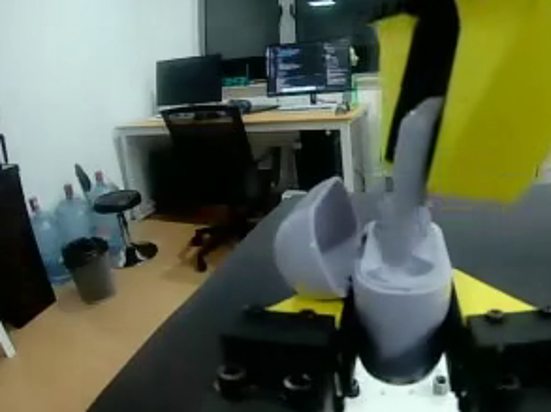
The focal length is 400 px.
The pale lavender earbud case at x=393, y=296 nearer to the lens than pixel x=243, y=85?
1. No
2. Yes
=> 2. Yes
